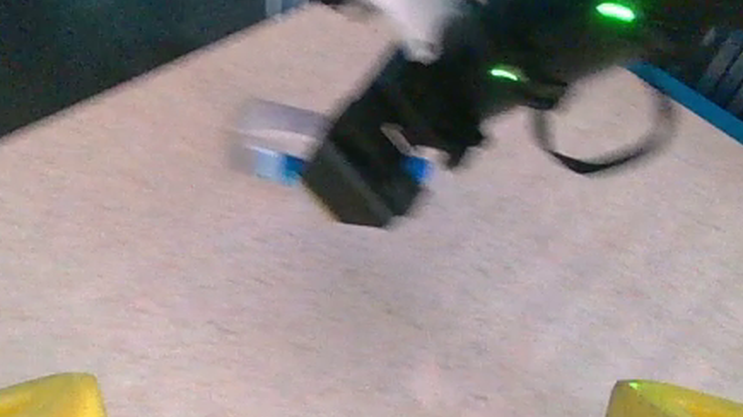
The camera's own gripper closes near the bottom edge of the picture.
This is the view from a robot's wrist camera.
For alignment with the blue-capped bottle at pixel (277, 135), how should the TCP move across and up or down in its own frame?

left 0.060 m, then down 0.141 m

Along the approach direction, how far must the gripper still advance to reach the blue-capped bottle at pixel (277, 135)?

approx. 0.409 m

